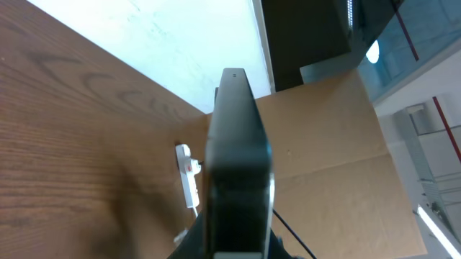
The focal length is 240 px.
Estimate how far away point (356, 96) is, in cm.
103.9
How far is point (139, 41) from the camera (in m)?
0.55
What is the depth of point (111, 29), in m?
0.49
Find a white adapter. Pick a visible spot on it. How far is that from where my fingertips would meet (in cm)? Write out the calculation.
Where the fingertips would meet: at (230, 212), depth: about 9.5 cm
White adapter: at (188, 164), depth: about 75.3 cm
Forward = object depth - fingertip depth = 75.3 - 9.5 = 65.8 cm
Right of the fingertips: about -14.1 cm
Down from the fingertips: about 7.8 cm
Distance = sqrt(forward^2 + right^2 + down^2) = sqrt(65.8^2 + (-14.1)^2 + 7.8^2) = 67.7 cm
